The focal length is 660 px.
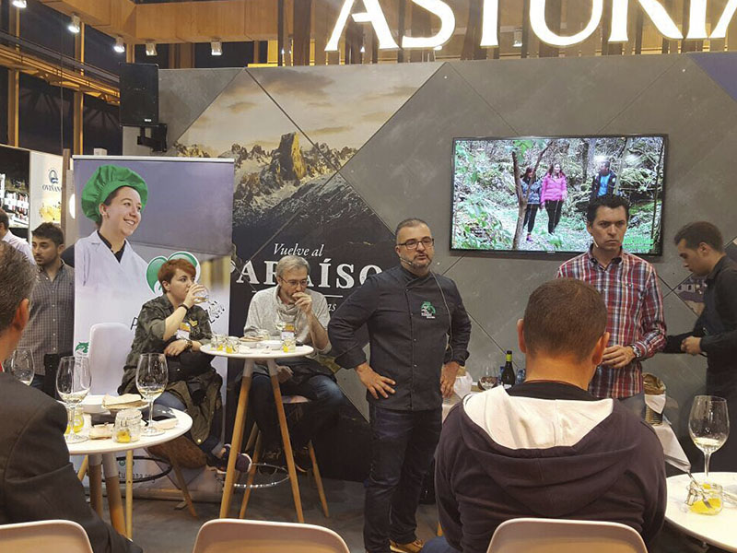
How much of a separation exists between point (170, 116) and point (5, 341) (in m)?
3.66

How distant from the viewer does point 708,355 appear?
3.82 m

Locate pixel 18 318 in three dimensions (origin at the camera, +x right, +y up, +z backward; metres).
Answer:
(-0.90, -0.11, -1.71)

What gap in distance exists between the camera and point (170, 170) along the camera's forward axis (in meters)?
4.35

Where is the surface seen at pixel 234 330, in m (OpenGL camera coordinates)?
(-1.00, -0.40, -4.94)

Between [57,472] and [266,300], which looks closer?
[57,472]

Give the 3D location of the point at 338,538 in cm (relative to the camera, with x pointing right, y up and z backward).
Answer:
(-7, -58, -145)

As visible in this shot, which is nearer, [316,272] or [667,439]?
[667,439]

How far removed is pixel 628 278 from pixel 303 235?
2380 millimetres

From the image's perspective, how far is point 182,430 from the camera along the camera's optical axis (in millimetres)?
2644

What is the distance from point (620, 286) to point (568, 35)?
7.04 feet

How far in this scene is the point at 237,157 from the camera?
16.1ft

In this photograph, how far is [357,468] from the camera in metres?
4.73

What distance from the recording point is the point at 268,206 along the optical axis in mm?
4855

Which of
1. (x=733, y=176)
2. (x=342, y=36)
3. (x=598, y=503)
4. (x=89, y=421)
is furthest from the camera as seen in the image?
(x=342, y=36)

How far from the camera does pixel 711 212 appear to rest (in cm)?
415

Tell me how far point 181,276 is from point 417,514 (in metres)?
2.14

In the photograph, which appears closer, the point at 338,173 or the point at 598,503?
the point at 598,503

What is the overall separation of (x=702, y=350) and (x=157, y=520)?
3.34 m

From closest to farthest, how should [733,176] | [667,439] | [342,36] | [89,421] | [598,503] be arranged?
[598,503], [89,421], [667,439], [733,176], [342,36]

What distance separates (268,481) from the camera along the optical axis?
15.2 ft

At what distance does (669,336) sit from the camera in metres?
3.90

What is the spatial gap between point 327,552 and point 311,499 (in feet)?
10.2
